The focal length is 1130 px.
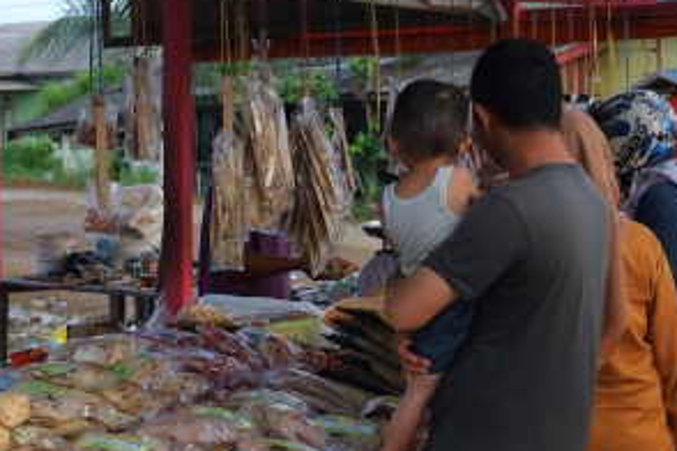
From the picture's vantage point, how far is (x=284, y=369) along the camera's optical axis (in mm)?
3646

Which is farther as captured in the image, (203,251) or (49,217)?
(49,217)

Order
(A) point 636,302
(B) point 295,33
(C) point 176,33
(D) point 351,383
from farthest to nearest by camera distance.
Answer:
(B) point 295,33, (C) point 176,33, (D) point 351,383, (A) point 636,302

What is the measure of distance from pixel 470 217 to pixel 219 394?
136 cm

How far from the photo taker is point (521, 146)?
2411mm

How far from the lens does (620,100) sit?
10.9 ft

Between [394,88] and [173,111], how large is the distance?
107 cm

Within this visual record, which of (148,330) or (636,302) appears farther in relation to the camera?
(148,330)

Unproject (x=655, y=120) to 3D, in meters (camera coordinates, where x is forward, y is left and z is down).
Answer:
(3.23, -0.89, -0.30)

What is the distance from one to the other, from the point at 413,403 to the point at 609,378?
0.58 metres

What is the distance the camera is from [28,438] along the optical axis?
270 centimetres

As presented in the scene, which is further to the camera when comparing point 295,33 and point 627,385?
point 295,33

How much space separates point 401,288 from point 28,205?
67.1 feet

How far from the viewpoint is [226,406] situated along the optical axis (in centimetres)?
322

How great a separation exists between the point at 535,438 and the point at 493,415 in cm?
9

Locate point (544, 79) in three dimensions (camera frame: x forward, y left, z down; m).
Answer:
(2.38, -0.43, -0.31)

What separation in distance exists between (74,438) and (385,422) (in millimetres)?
889

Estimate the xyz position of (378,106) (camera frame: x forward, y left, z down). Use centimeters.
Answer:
(411, -15, -43)

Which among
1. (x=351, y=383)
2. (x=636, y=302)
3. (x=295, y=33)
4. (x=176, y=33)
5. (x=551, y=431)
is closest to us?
(x=551, y=431)

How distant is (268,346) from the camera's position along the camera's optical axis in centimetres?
381

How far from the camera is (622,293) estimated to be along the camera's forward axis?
8.59ft

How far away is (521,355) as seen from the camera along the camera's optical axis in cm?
233

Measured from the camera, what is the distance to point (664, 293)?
2814mm
